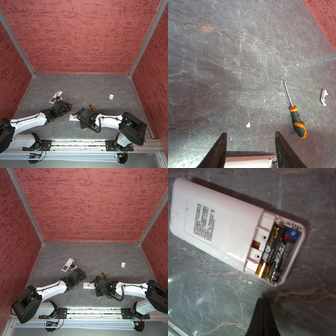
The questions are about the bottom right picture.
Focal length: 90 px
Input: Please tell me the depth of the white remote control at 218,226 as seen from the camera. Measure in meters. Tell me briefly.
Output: The white remote control at 218,226 is at a depth of 0.080 meters.
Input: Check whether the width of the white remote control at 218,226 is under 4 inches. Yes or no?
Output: Yes.
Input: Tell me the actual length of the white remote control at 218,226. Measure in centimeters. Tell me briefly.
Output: The estimated length of the white remote control at 218,226 is 12.5 centimeters.
